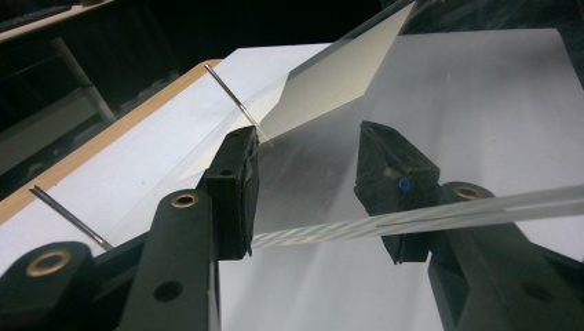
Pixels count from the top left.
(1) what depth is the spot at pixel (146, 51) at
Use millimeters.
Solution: Around 2002 millimeters.
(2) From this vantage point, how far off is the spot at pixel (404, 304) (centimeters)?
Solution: Around 16.3 centimeters.
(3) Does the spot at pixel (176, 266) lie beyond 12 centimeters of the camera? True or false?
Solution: False.
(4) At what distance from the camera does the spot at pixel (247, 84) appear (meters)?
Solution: Around 0.455 meters.
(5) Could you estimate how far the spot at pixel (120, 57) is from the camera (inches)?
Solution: Around 74.7 inches.
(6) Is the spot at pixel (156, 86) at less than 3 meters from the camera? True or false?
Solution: True.
